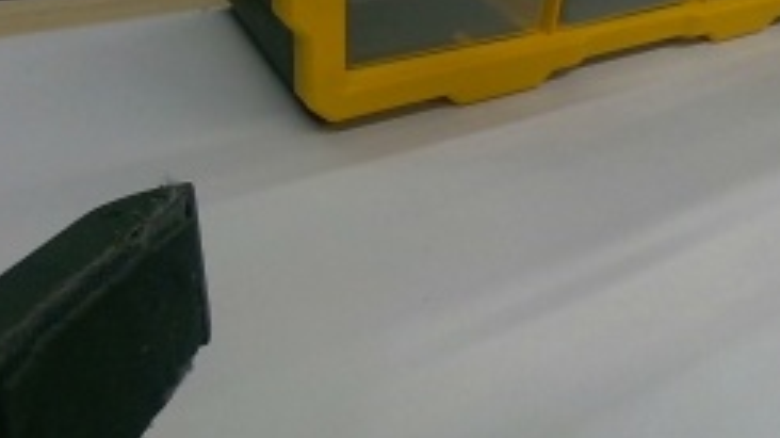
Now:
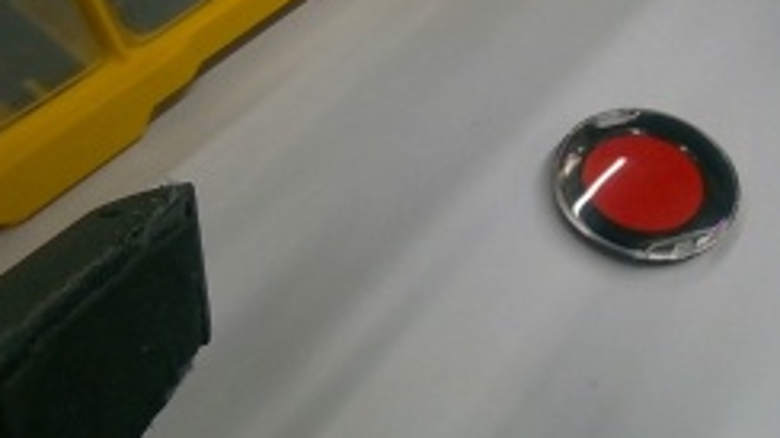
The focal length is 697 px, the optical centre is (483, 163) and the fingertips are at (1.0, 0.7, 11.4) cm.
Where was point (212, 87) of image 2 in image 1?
[582, 77]
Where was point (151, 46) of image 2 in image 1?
[566, 33]
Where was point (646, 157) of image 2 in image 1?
out of view
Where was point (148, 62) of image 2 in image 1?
[562, 40]
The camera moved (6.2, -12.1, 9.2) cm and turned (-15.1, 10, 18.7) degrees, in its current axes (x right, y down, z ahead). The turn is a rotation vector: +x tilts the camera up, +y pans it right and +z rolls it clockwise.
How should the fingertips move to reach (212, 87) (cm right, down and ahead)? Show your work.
Same point in image 1: (582, 77)
Lens distortion: small
Without the rotation = (582, 77) rotated by (15.1, -10, -18.7) degrees = (398, -126)
Disparity in y = -126 - 87 = -213 px
Pixels from centre = -126 - 163 = -289 px
Depth = (focal length * move down - pixels from centre * move ahead) / disparity = (697 * (-12.1) - (-289) * 9.2) / (-213) = (-8433.7 - (-2658.8)) / (-213) = -5774.9 / (-213) = 27.1 cm
Right of the camera = (x - centre x) * depth / focal length = (212 - 483) * 27.1 / 697 = -10.5 cm
Down from the camera = (y - centre y) * depth / focal length = (87 - 163) * 27.1 / 697 = -3.0 cm
From the fingertips = (right, down, depth) - fingertips = (-10.5, -3.0, 27.1) - (1.0, 0.7, 11.4) = (-11.5, -3.7, 15.7) cm
Would closing now pinch that exact spot? no
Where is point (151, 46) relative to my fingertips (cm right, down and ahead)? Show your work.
Same point in image 1: (566, 33)
Lens distortion: small
Without the rotation = (566, 33) rotated by (15.1, -10, -18.7) degrees = (365, -171)
Disparity in y = -171 - 46 = -217 px
Pixels from centre = -171 - 163 = -334 px
Depth = (focal length * move down - pixels from centre * move ahead) / disparity = (697 * (-12.1) - (-334) * 9.2) / (-217) = (-8433.7 - (-3072.8)) / (-217) = -5360.9 / (-217) = 24.7 cm
Right of the camera = (x - centre x) * depth / focal length = (151 - 483) * 24.7 / 697 = -11.8 cm
Down from the camera = (y - centre y) * depth / focal length = (46 - 163) * 24.7 / 697 = -4.1 cm
From the fingertips = (right, down, depth) - fingertips = (-11.8, -4.1, 24.7) - (1.0, 0.7, 11.4) = (-12.8, -4.8, 13.3) cm
Would closing now pinch that exact spot? no
